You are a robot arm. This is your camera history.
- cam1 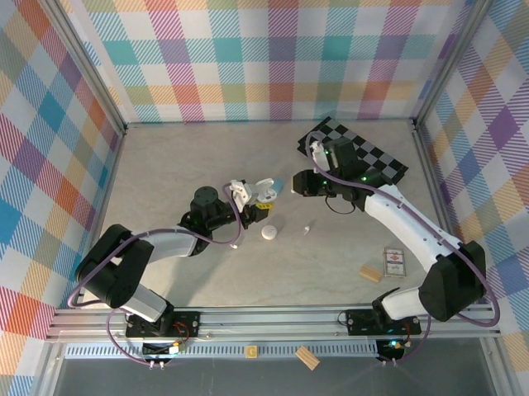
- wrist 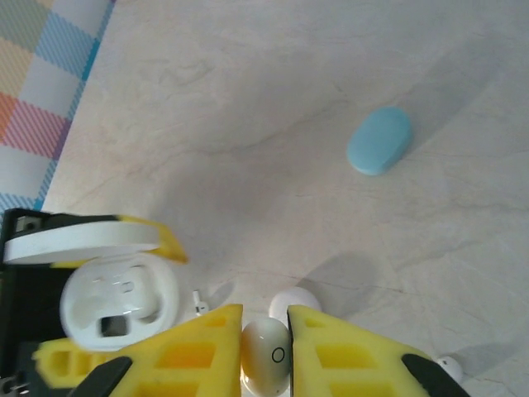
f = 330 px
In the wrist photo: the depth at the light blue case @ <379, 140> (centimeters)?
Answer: about 27 cm
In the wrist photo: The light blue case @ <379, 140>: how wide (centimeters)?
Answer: about 6 cm
